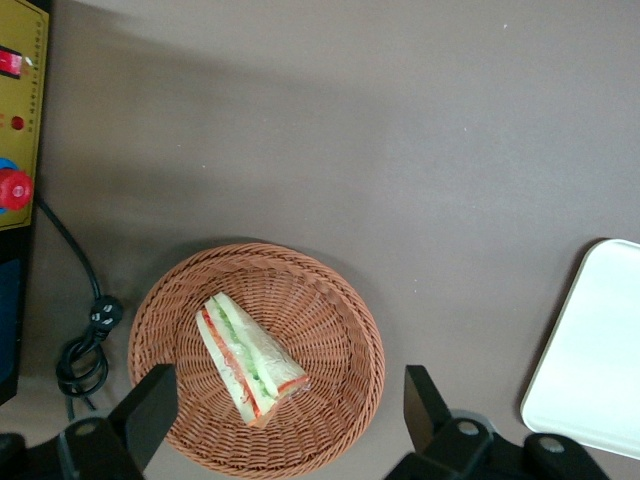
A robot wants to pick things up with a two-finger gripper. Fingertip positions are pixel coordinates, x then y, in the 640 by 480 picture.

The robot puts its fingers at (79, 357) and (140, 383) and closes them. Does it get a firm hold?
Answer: No

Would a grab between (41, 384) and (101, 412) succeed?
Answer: No

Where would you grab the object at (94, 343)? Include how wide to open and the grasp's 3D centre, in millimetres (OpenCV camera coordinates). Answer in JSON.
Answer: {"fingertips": [[64, 326], [122, 347]], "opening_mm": 77, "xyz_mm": [-290, 116, 488]}

